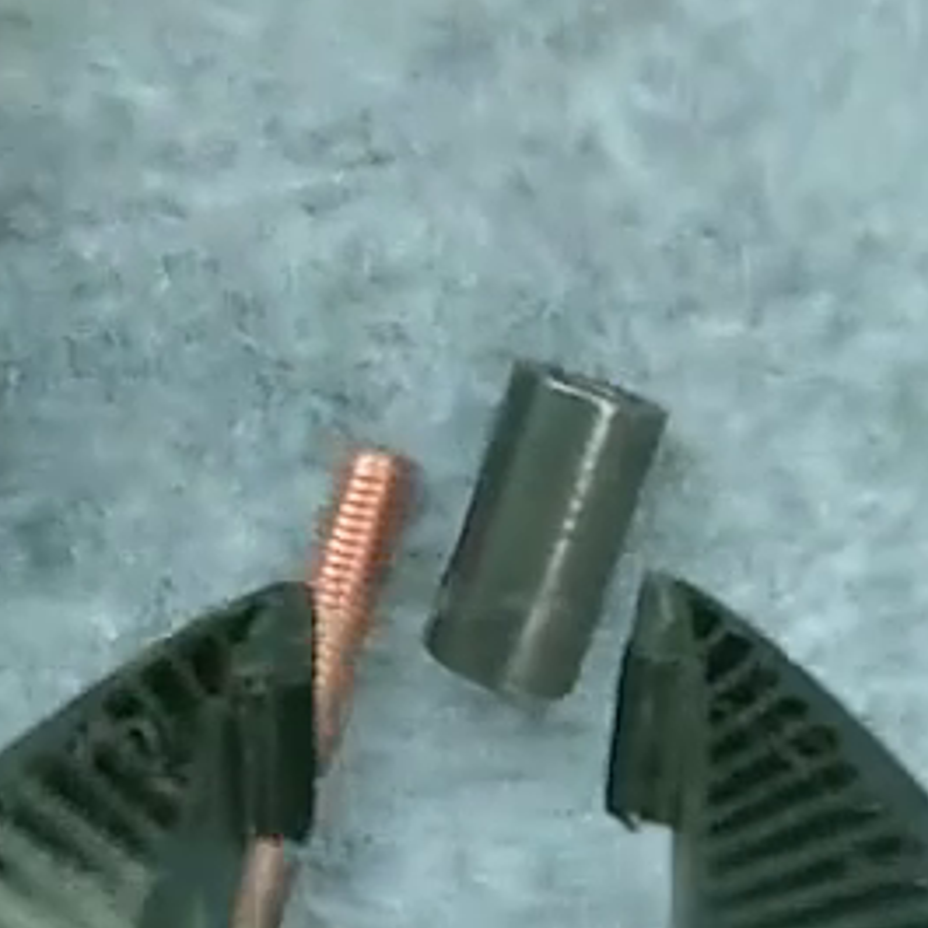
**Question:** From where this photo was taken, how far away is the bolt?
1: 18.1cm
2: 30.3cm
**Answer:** 1

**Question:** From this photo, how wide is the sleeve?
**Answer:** 1.7cm

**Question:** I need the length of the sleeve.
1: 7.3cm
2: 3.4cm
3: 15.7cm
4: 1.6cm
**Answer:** 2

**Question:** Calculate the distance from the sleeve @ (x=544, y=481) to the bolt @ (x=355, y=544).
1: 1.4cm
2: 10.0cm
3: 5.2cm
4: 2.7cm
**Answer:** 4

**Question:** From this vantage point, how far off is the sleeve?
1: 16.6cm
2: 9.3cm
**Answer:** 1

